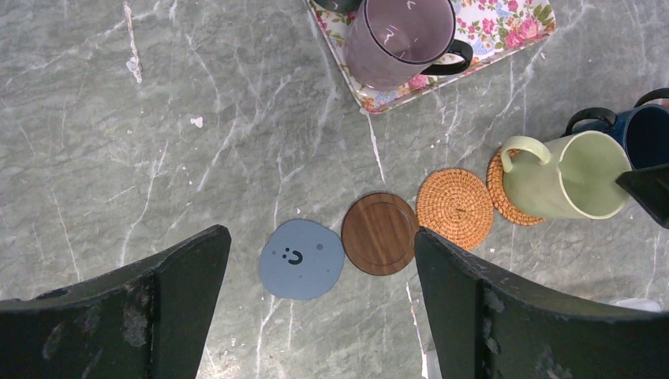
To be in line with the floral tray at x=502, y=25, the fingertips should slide 21.8 cm right.
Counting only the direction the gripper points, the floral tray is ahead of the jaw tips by 35.6 cm.
